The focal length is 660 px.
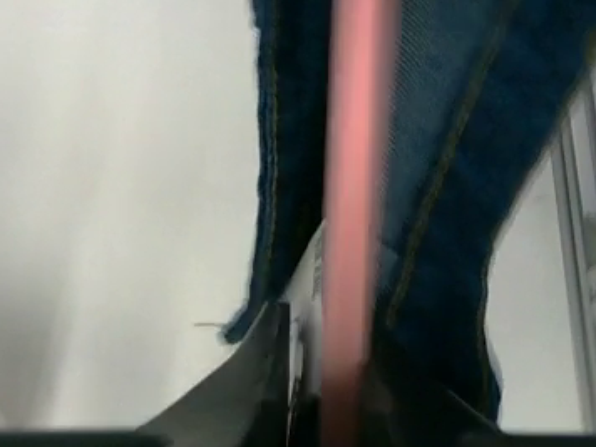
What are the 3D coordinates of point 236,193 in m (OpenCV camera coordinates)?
(-0.048, -0.024, 0.528)

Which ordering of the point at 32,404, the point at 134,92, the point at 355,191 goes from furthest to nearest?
the point at 134,92 > the point at 32,404 > the point at 355,191

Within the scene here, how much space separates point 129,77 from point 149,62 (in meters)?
0.021

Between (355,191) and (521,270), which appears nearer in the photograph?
(355,191)

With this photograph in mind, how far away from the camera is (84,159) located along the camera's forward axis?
535mm

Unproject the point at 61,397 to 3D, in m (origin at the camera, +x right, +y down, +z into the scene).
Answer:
(-0.172, 0.127, 0.483)

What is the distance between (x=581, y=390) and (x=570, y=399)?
11mm

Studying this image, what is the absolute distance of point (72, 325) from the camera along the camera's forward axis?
0.498m

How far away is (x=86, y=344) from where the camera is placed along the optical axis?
1.621ft

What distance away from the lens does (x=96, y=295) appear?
0.504 meters

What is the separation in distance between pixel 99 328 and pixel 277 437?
0.439m

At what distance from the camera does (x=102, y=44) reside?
1.853ft

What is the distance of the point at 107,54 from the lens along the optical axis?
0.562m

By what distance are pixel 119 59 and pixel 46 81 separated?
0.063 m

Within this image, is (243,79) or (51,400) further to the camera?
(243,79)

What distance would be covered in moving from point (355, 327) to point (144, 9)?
1.717 feet

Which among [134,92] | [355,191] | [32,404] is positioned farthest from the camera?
[134,92]

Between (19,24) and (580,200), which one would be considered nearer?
(580,200)

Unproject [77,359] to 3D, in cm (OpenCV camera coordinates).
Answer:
(-16.3, 10.0, 49.1)

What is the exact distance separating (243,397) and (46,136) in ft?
1.640

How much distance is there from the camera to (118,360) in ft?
1.610

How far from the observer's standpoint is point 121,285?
1.662ft

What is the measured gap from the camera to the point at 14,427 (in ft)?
1.565
